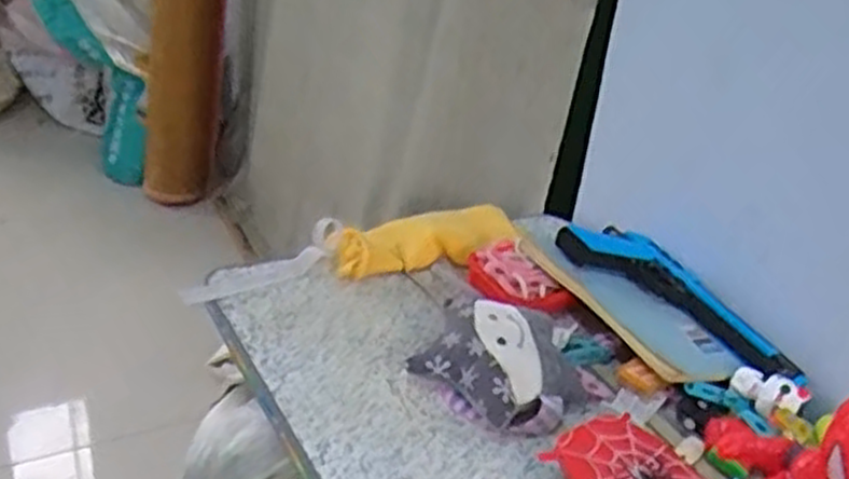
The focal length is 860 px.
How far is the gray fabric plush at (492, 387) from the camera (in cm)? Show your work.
Edge pixels: (448, 315), (559, 419)
Physical size ≈ 11.6 cm
Size in the image = √((559 − 448)² + (419 − 315)²) = 152 px
Depth = focal length × physical size ÷ size in the image = 860 × 11.6 ÷ 152 = 65.6 cm
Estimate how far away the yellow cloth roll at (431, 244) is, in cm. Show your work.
Edge pixels: (332, 255), (515, 229)
Physical size ≈ 17.2 cm
Size in the image = √((515 − 332)² + (255 − 229)²) = 185 px
Depth = focal length × physical size ÷ size in the image = 860 × 17.2 ÷ 185 = 80.0 cm
